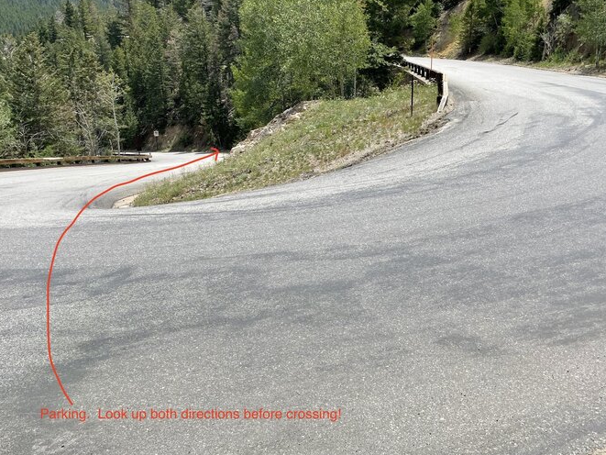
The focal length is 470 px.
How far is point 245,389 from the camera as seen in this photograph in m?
3.78

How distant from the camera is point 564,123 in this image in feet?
40.5

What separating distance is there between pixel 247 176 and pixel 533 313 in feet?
33.7

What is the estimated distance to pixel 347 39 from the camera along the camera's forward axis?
1184 inches

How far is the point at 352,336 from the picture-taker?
14.2 feet

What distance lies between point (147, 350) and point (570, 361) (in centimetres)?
369

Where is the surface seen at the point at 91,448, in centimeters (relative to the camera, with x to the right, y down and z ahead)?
(-149, 155, 337)

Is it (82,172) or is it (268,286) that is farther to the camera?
(82,172)

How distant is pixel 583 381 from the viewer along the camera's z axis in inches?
143

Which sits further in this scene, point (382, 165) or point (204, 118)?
point (204, 118)

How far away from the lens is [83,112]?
6470cm

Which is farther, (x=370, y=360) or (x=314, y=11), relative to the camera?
(x=314, y=11)

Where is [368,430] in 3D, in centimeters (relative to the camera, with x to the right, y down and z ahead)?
(46, 144, 331)

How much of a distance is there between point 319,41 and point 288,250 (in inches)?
1126

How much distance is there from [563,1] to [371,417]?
48.3 meters

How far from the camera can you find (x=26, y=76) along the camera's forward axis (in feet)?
176

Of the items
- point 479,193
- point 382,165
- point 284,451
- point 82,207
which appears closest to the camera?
point 284,451

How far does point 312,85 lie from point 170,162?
1328 centimetres

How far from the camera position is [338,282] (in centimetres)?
529

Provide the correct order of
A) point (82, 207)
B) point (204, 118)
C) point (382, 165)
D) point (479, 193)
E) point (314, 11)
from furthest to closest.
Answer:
point (204, 118), point (314, 11), point (82, 207), point (382, 165), point (479, 193)

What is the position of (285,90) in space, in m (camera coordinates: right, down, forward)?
(-1.41, -11.34, 38.77)

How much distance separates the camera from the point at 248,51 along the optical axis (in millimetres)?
41299

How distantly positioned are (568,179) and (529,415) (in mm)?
6020
